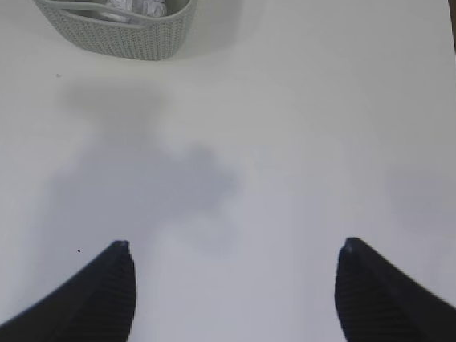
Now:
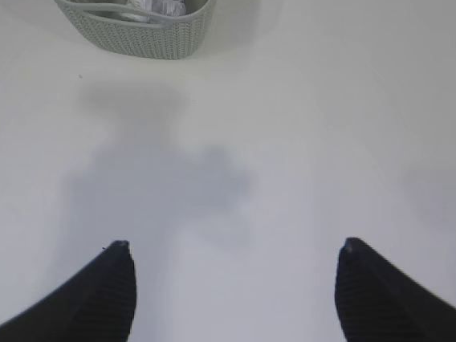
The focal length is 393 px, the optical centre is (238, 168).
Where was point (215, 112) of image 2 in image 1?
[196, 114]
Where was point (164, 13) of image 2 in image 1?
[144, 13]
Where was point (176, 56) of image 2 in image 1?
[157, 57]
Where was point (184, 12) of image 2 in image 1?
[165, 13]
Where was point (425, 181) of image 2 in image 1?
[402, 183]
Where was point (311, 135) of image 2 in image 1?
[291, 137]
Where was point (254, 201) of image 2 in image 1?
[236, 202]
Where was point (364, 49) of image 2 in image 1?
[343, 52]
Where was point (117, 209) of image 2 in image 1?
[96, 211]
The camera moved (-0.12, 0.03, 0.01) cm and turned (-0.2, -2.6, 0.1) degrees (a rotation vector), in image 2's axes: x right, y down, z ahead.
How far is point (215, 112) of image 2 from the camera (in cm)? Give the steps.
Match in image 1: (196, 114)
Lens distortion: small
With the camera's turn undone = (196, 114) rotated by (0.2, 2.6, -0.1) degrees = (214, 113)
Shift in x = 214 − 215 = -1 px, too small to triangulate
Estimated depth ≈ 41.6 cm
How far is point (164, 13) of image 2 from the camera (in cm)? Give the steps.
Match in image 1: (144, 13)
Lens distortion: small
With the camera's turn undone = (144, 13) rotated by (0.2, 2.6, -0.1) degrees = (162, 13)
Shift in x = 162 − 164 = -2 px, too small to triangulate
Estimated depth ≈ 40.1 cm
